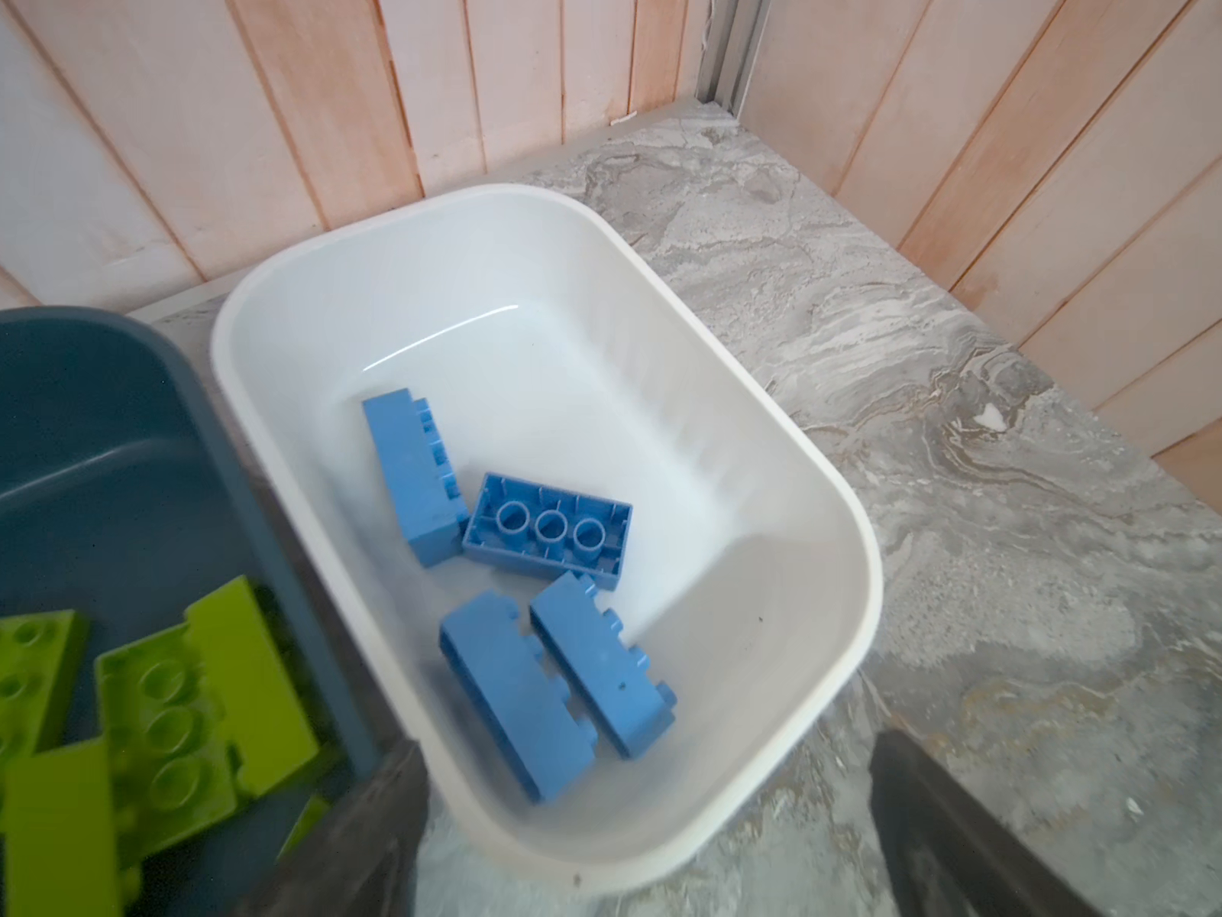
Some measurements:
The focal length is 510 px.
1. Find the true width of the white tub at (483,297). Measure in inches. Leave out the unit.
6.2
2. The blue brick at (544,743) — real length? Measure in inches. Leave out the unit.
2.5
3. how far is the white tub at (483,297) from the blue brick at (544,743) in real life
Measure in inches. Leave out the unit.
7.8
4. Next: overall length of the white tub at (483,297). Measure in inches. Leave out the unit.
9.5
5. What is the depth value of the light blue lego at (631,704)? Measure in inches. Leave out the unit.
6.8
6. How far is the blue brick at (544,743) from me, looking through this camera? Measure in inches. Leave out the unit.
6.3
